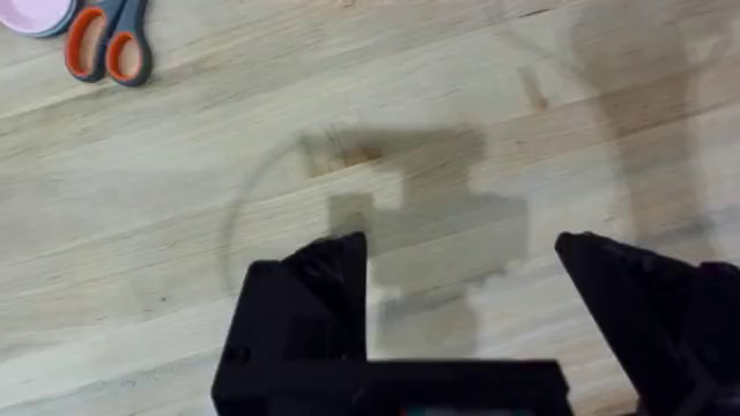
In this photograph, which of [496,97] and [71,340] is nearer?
[496,97]

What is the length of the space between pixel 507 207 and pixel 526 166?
0.142 feet

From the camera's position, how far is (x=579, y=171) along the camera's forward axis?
40.8 centimetres

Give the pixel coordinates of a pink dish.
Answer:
(41, 15)

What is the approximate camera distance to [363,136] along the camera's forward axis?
40.7 centimetres

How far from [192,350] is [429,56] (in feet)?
1.22

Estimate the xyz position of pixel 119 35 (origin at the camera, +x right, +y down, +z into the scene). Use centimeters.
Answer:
(-22.9, -16.4, 39.0)

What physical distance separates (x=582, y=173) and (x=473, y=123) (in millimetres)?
117

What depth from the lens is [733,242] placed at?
412 mm

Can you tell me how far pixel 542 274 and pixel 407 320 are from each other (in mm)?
141

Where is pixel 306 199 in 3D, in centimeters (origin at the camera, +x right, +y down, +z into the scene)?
(-5.8, -1.3, 41.2)

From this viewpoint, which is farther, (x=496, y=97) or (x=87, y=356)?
(x=87, y=356)

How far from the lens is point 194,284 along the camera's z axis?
41.9 centimetres

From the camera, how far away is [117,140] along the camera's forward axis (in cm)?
40.9

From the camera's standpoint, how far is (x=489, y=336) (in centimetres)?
42.1

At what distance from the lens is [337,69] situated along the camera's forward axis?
1.322ft

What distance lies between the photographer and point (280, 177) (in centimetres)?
41.1
